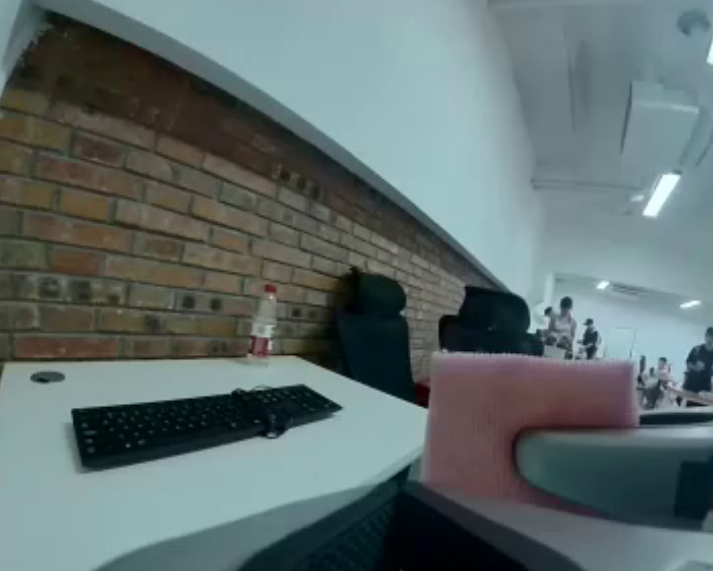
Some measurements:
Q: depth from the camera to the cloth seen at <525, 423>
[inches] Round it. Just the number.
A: 4
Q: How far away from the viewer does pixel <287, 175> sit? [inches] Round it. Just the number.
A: 37
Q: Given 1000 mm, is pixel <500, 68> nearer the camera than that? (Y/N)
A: N.
